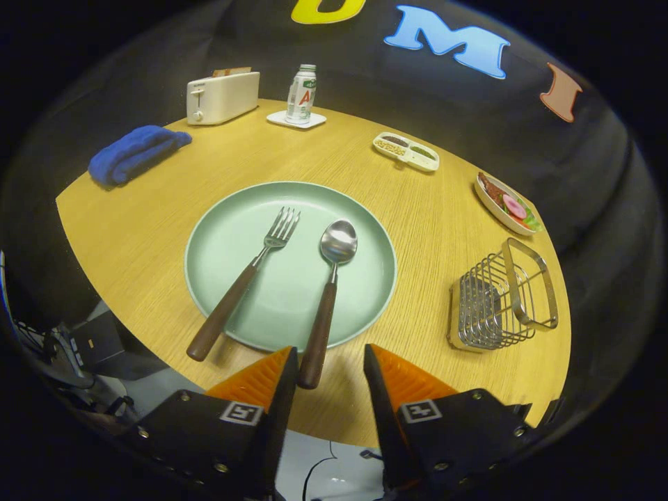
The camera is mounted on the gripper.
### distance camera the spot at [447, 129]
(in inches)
21.5

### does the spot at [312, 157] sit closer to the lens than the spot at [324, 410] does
No.

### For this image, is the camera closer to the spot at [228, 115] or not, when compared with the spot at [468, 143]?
Yes.

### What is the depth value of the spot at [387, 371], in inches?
4.2

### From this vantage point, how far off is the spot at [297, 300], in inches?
8.0

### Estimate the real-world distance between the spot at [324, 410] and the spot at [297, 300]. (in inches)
4.7

